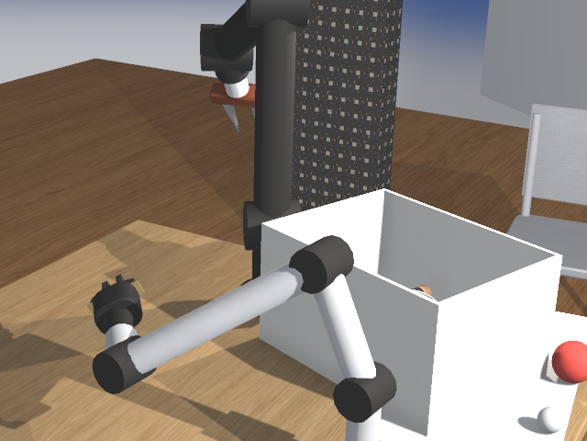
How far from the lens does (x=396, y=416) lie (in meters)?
1.572

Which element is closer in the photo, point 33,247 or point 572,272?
point 572,272

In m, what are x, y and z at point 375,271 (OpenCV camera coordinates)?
(0.158, 0.098, 1.958)

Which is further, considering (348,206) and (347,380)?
(348,206)

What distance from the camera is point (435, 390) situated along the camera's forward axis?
1507 mm

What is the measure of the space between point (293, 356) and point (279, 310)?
8.4cm

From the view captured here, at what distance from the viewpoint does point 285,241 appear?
168.8cm

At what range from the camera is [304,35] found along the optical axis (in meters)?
4.074

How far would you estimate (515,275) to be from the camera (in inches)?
61.40

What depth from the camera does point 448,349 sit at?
150.0 cm

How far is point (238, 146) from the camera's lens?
567.5cm

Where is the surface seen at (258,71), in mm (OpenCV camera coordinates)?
(-61, -258, 1757)

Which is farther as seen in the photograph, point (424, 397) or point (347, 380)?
point (424, 397)

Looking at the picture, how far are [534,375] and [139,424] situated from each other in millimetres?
653

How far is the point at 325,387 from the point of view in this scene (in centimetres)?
165.8

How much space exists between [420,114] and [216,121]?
4.285ft

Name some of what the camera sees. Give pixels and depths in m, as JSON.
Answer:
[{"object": "ball", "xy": [570, 361], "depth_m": 1.656}]

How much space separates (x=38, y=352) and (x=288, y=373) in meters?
0.431
